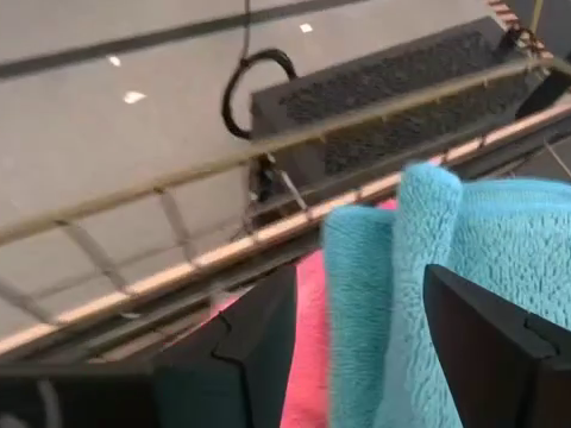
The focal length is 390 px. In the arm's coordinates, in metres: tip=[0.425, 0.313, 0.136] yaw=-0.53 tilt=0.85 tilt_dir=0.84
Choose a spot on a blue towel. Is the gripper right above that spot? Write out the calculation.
Blue towel: pixel (516, 243)
Going straight down, the gripper lands at: (298, 351)
Offset right in the image ≈ 0.081 m
Offset up in the image ≈ 0.034 m
Image right, in the arm's axes = (cos(yaw), sin(yaw)) = (cos(-0.53), sin(-0.53)) = (0.863, -0.506)
Image up, in the arm's axes = (-sin(yaw), cos(yaw)) = (0.506, 0.863)
Move = offset right × image right + offset up × image up = 0.081 × (0.863, -0.506) + 0.034 × (0.506, 0.863) = (0.087, -0.012) m
New position = tip + move = (0.425, 0.313) + (0.087, -0.012) = (0.512, 0.301) m
Distance to move = √(0.087² + (-0.012)²) = 0.088 m
Lined up (within 0.02 m)? 0.088 ≥ 0.02, so no
